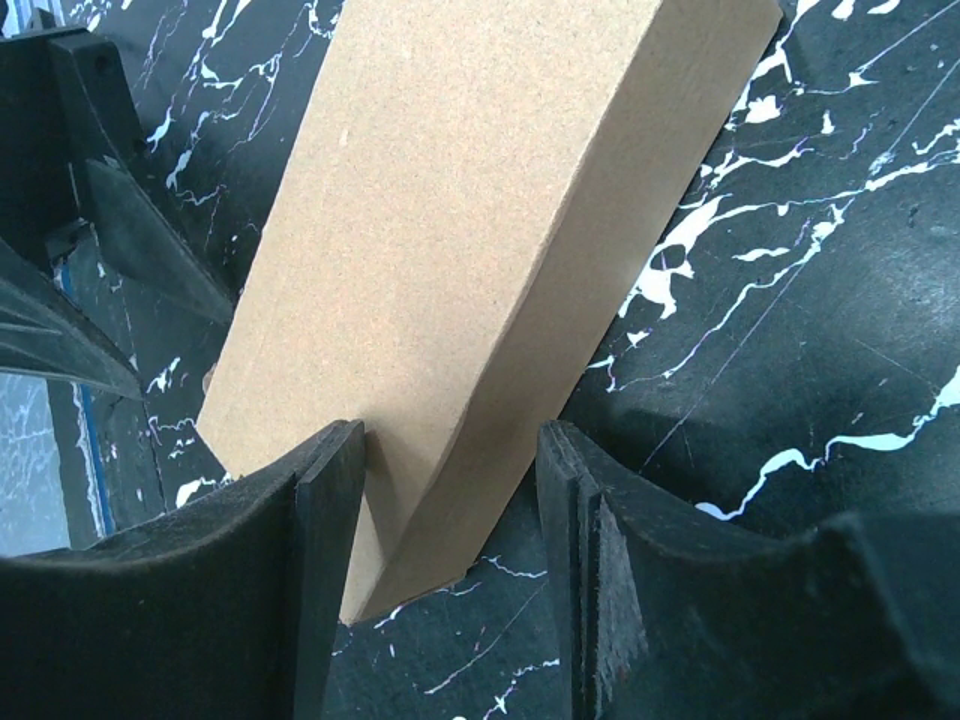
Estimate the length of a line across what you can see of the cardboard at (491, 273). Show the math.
Actual span ≈ 10.1 cm
Endpoints: (289, 160), (602, 335)
Apparent span = √((602 − 289)² + (335 − 160)²) = 359 px
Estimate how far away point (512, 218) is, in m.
0.127
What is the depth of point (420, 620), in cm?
20.4
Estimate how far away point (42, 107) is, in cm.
22.7
